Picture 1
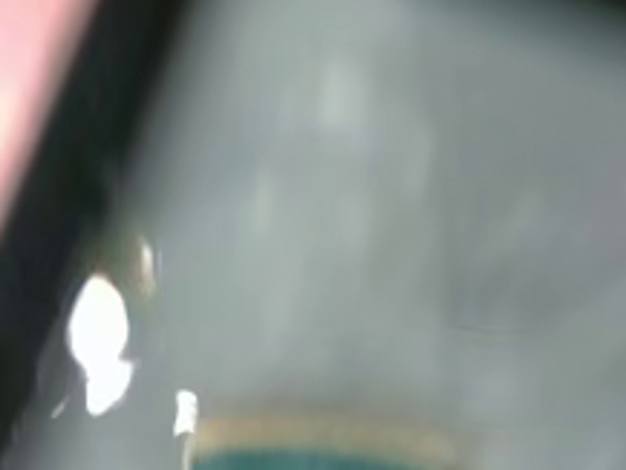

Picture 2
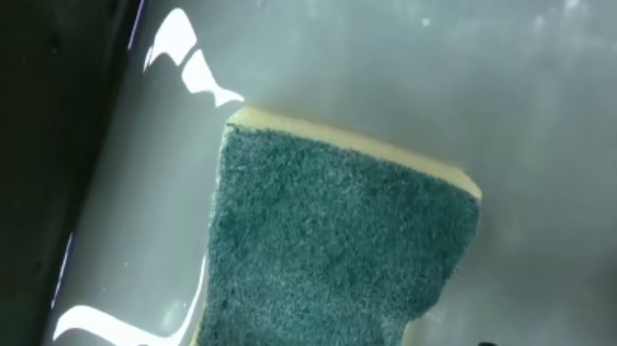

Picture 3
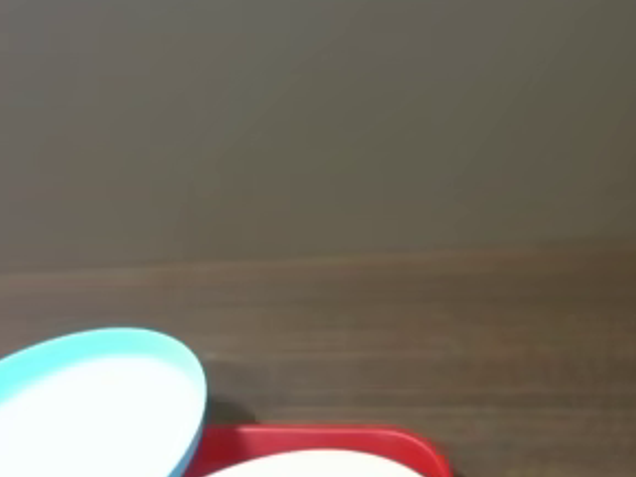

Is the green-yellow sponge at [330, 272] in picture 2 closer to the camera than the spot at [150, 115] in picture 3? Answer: yes
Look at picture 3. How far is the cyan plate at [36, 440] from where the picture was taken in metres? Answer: 0.440
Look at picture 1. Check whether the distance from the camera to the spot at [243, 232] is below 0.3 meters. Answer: yes
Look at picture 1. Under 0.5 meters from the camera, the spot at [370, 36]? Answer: yes
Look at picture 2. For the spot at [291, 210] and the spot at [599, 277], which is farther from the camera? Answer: spot at [599, 277]
